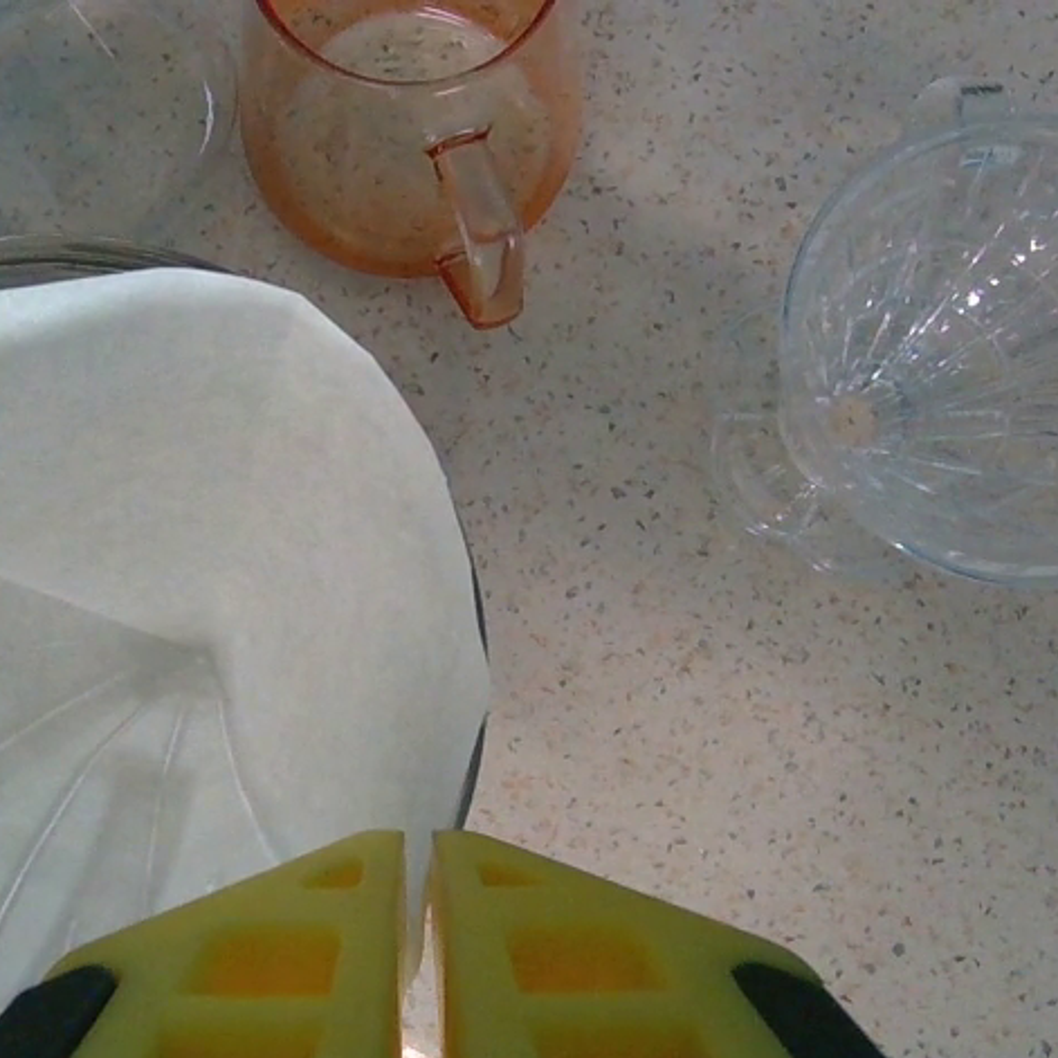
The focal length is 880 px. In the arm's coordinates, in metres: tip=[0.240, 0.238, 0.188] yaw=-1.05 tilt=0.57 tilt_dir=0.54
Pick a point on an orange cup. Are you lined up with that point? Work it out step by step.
Orange cup: pixel (409, 129)
Spot straight below the gripper: (424, 726)
Error right in the picture: about -0.001 m
Error up in the picture: about 0.146 m
Picture right, in the arm's axes = (cos(yaw), sin(yaw)) = (cos(-1.05), sin(-1.05)) = (0.498, -0.867)
Picture up, in the arm's axes = (-sin(yaw), cos(yaw)) = (0.867, 0.498)
Move = error right * picture right + error up * picture up = -0.001 * (0.498, -0.867) + 0.146 * (0.867, 0.498) = (0.126, 0.074) m
Goal = tip + move = (0.240, 0.238) + (0.126, 0.074) = (0.366, 0.312) m
Length of the move = sqrt(0.126^2 + 0.074^2) = 0.146 m
Lined up (within 0.02 m)? 0.146 >= 0.02, so no
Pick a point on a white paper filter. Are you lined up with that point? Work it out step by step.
White paper filter: pixel (79, 618)
Spot straight below the gripper: (424, 726)
Error right in the picture: about -0.057 m
Error up in the picture: about 0.030 m
Picture right, in the arm's axes = (cos(yaw), sin(yaw)) = (cos(-1.05), sin(-1.05)) = (0.498, -0.867)
Picture up, in the arm's axes = (-sin(yaw), cos(yaw)) = (0.867, 0.498)
Move = error right * picture right + error up * picture up = -0.057 * (0.498, -0.867) + 0.030 * (0.867, 0.498) = (-0.002, 0.064) m
Goal = tip + move = (0.240, 0.238) + (-0.002, 0.064) = (0.238, 0.302) m
Length of the move = sqrt((-0.002)^2 + 0.064^2) = 0.064 m
Lined up (within 0.02 m)? 0.064 >= 0.02, so no
